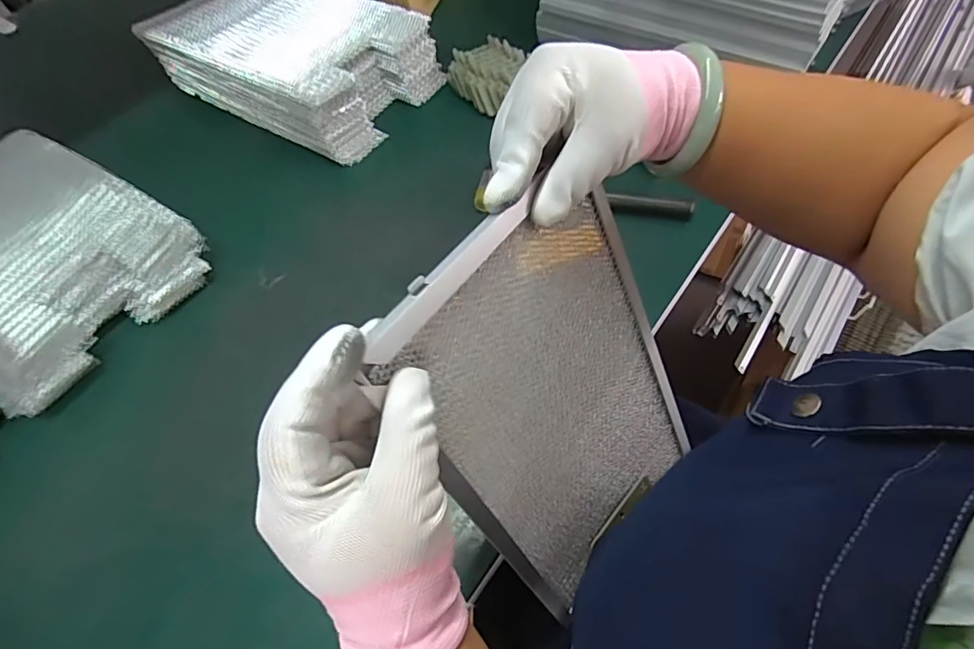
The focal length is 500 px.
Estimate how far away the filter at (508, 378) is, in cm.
34.9
